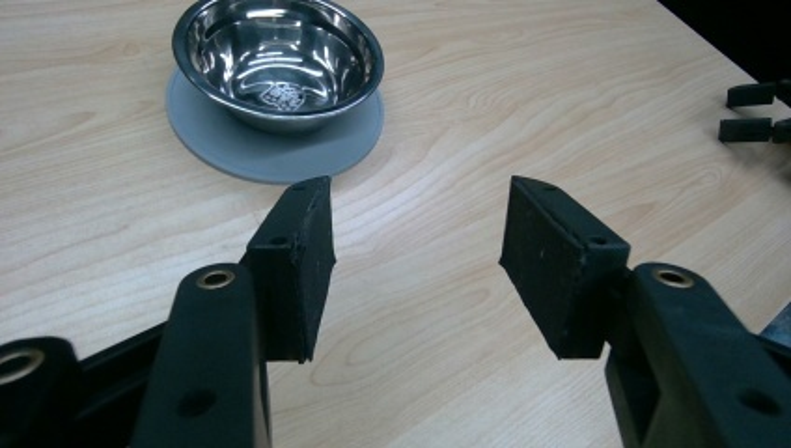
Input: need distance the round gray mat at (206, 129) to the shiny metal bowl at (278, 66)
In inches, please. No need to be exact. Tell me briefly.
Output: Close to 3 inches.
